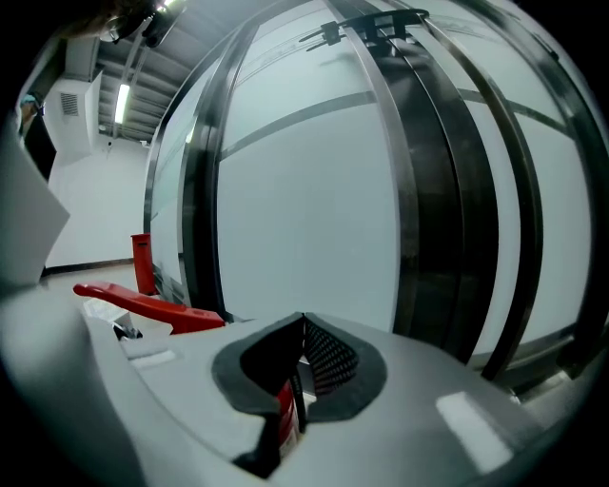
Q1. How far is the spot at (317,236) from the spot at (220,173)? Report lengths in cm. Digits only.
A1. 47.0

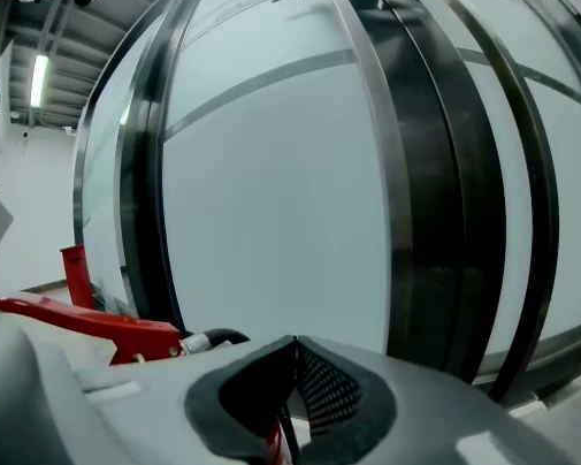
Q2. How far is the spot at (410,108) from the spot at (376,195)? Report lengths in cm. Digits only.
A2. 15.6

